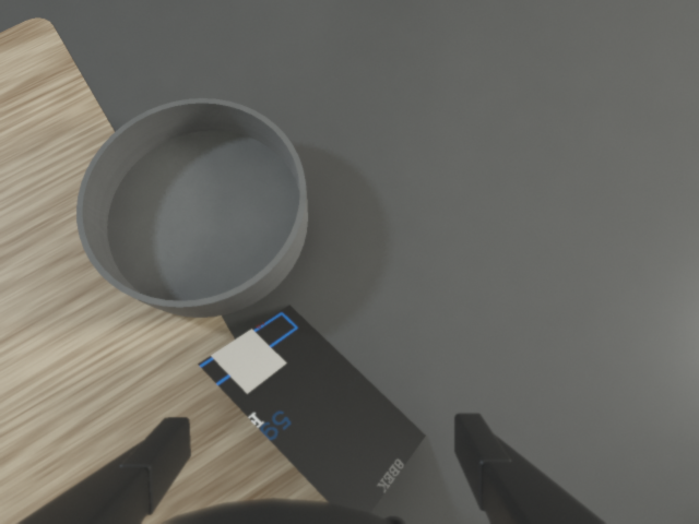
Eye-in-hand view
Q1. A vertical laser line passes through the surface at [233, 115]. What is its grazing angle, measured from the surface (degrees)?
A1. 3°

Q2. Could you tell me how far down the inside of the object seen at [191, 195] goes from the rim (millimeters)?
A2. 22 mm

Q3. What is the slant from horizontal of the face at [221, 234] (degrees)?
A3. 0°

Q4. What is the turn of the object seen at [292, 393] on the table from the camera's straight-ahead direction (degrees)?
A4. 45°

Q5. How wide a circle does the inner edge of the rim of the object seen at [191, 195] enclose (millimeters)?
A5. 100 mm

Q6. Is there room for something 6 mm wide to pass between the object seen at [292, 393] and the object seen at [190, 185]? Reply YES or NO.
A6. YES

